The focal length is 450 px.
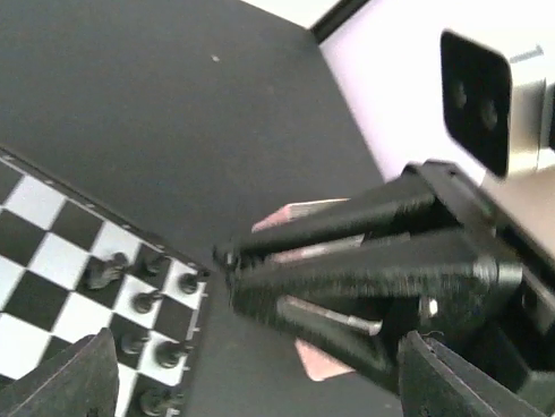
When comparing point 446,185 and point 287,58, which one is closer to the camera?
point 446,185

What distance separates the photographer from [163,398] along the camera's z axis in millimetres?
300

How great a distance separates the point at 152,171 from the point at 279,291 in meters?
0.29

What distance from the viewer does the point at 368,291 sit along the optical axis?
142 millimetres

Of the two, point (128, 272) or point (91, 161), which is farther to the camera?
point (91, 161)

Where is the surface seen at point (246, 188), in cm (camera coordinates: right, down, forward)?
(-3.5, -2.2, 49.5)

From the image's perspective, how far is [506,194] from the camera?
0.17 metres

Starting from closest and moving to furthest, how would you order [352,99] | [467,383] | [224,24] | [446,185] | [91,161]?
[467,383]
[446,185]
[91,161]
[224,24]
[352,99]

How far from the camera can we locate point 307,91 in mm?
713

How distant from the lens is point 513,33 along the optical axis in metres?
0.13

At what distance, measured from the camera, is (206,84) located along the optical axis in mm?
531

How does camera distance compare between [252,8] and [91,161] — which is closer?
[91,161]

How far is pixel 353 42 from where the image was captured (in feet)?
2.81

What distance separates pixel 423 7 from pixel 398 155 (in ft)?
0.84

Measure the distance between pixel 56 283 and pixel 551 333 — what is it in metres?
0.27

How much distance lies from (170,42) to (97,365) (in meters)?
0.50

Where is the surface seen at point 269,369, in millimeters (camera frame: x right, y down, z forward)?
(-8, 146, 401)

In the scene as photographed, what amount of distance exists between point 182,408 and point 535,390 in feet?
0.80

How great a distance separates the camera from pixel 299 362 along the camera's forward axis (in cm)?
43.1

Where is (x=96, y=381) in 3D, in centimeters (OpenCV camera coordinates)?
(-3.4, 3.3, 8.3)

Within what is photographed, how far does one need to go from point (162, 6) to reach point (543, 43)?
0.51 metres

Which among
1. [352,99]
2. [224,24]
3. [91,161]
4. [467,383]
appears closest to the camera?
[467,383]

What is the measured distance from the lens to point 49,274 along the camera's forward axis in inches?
11.19
